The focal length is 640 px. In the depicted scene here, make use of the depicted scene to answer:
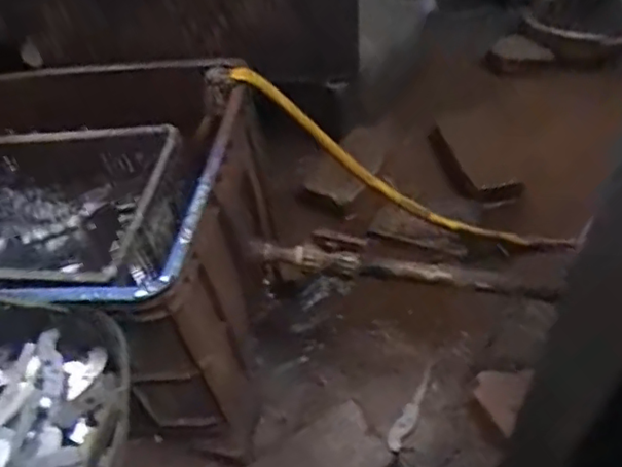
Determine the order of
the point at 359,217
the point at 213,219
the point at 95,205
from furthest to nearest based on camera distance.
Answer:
1. the point at 359,217
2. the point at 95,205
3. the point at 213,219

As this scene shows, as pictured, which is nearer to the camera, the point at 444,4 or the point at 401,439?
the point at 401,439

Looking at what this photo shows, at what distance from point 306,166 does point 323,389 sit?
466 mm

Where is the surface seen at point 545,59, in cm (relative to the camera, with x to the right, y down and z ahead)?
(65.6, -48.7, 177.3)

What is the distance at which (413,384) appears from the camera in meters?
1.055

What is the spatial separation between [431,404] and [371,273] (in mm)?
226

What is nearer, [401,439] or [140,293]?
[140,293]

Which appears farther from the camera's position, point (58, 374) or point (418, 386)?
point (418, 386)

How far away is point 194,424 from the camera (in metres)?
0.947

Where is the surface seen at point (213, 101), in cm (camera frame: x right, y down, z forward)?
(-16.2, -21.9, 105.5)

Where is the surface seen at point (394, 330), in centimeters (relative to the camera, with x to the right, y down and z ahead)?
(15.9, 18.5, 120.9)

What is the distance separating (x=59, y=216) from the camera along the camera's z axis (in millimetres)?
1119

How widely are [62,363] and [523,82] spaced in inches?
59.33

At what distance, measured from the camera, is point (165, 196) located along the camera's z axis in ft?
3.404

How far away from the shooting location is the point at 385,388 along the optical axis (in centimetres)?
105.5

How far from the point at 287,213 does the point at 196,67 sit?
349 mm

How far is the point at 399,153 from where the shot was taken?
1.454 metres

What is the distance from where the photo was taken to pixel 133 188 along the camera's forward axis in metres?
1.076

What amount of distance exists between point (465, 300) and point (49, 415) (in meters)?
0.804

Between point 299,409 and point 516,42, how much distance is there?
1227 mm

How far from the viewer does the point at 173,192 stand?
3.391 feet

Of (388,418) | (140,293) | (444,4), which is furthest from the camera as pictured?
(444,4)

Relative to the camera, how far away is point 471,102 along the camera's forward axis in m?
1.774
